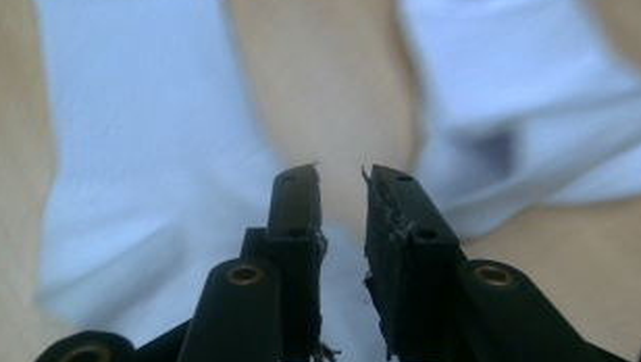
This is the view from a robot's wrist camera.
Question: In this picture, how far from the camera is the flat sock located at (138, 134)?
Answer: 0.163 m, roughly.

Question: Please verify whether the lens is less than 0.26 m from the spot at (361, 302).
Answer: yes

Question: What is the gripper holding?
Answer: Nothing, its jaws are open

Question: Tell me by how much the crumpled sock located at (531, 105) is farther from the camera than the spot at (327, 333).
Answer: The crumpled sock located at (531, 105) is 0.036 m farther back.

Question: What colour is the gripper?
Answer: The gripper is black.

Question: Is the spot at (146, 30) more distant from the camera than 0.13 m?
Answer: yes

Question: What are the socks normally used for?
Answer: Wearing on the feet

